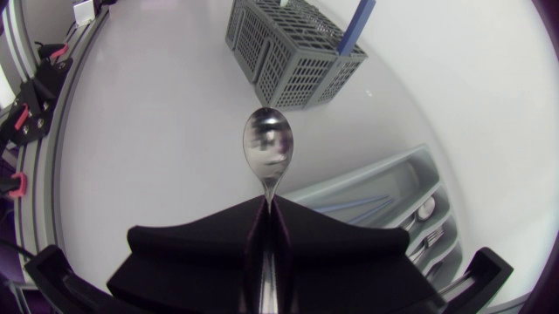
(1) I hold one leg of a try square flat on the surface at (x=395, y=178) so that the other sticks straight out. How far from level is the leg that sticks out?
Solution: 89 degrees
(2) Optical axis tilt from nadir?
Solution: 34 degrees
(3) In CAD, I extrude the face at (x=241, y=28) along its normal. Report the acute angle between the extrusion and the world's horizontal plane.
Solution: 2 degrees
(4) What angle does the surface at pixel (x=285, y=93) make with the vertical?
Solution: 1 degree
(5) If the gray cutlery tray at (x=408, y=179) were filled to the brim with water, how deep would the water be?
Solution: 5.3 cm
